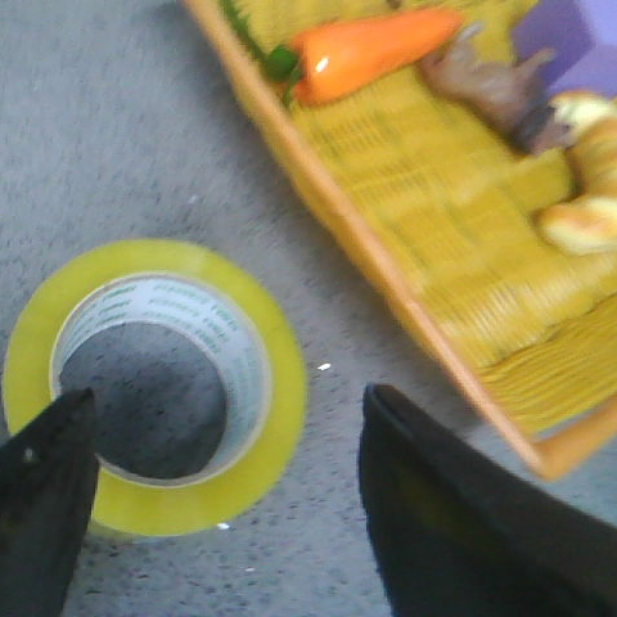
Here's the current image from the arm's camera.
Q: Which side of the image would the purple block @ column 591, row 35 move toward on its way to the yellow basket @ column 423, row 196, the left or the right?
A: left
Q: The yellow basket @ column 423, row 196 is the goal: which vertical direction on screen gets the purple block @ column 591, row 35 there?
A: down
